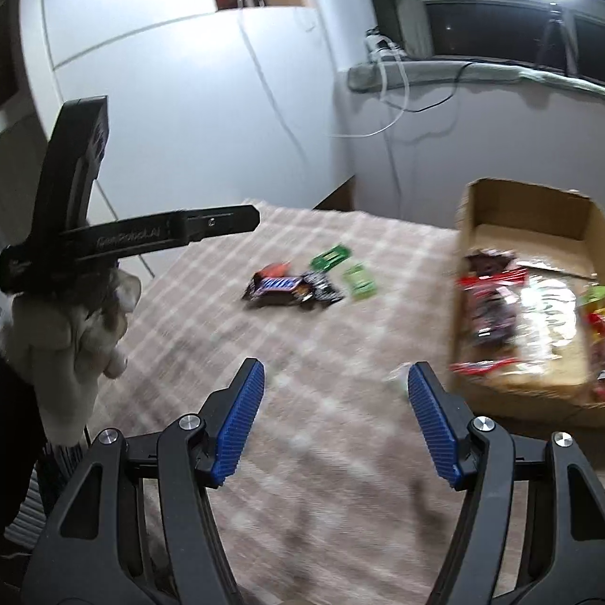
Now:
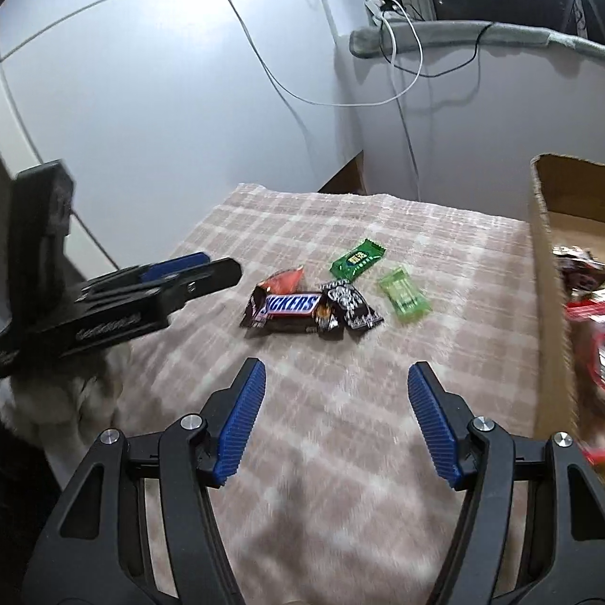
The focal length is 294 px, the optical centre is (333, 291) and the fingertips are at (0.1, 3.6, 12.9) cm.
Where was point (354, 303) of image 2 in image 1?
[323, 284]
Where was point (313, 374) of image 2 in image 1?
[290, 330]
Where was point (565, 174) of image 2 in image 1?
[501, 194]
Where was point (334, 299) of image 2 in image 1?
[309, 281]
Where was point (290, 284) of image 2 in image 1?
[280, 272]
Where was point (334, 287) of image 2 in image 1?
[311, 274]
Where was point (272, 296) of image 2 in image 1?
[267, 279]
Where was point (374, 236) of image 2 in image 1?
[346, 242]
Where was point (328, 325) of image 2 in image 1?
[303, 298]
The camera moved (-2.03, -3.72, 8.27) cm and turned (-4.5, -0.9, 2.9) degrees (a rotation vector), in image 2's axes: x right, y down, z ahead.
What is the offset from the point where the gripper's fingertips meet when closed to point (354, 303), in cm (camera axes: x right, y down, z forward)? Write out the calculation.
In image 1: (323, 284)
Lens distortion: small
Corrected for the turn = (323, 284) rotated by (4.5, 0.9, -2.9) degrees = (327, 261)
Shift in y = 261 − 303 = -42 px
Pixels from centre = 261 − 291 = -30 px
Depth = (focal length × move down − pixels from centre × move ahead) ÷ shift = (294 × (-3.72) − (-30) × 8.27) ÷ (-42) = (-1093.68 − (-248.1)) ÷ (-42) = -845.58 ÷ (-42) = 20.1 cm
Right of the camera = (x − centre x) × depth ÷ focal length = (354 − 333) × 20.1 ÷ 294 = 1.4 cm
Down from the camera = (y − centre y) × depth ÷ focal length = (303 − 291) × 20.1 ÷ 294 = 0.8 cm
Offset = (right, down, depth) − fingertips = (1.4, 0.8, 20.1) − (0.1, 3.6, 12.9) = (1.3, -2.8, 7.2) cm
Between the fingers? no
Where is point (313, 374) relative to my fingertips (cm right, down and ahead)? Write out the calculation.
In image 1: (290, 330)
Lens distortion: small
Corrected for the turn = (290, 330) rotated by (4.5, 0.9, -2.9) degrees = (296, 309)
Shift in y = 309 − 374 = -65 px
Pixels from centre = 309 − 291 = 18 px
Depth = (focal length × move down − pixels from centre × move ahead) ÷ shift = (294 × (-3.72) − 18 × 8.27) ÷ (-65) = (-1093.68 − 148.86) ÷ (-65) = -1242.54 ÷ (-65) = 19.1 cm
Right of the camera ≈ -1.4 cm
Down from the camera ≈ 5.6 cm
Offset = (right, down, depth) − fingertips = (-1.4, 5.6, 19.1) − (0.1, 3.6, 12.9) = (-1.5, 2.0, 6.2) cm
Between the fingers? no
